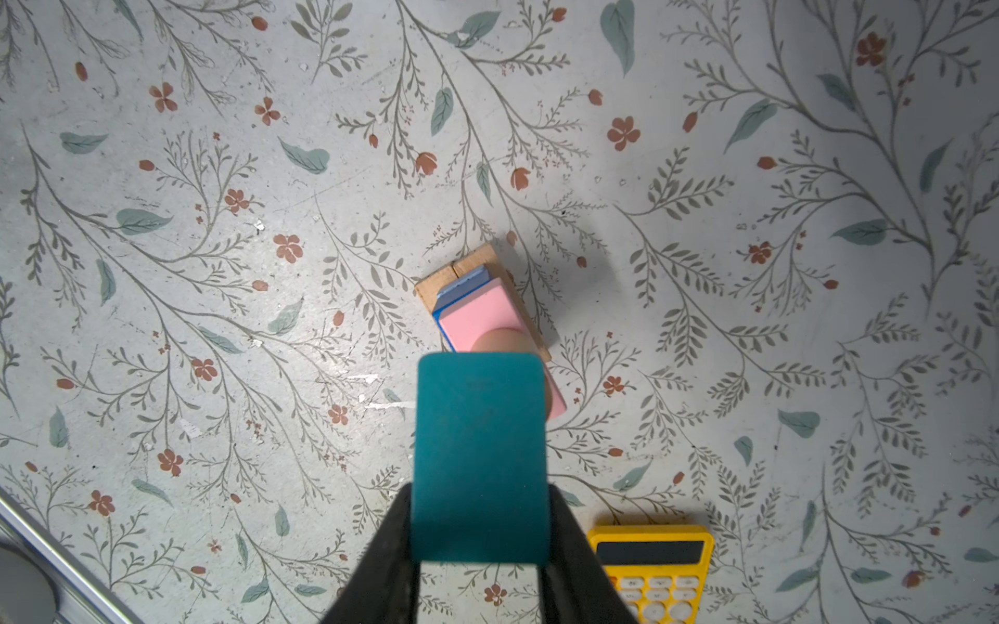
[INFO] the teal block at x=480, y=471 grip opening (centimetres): 3
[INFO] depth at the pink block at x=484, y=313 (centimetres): 14
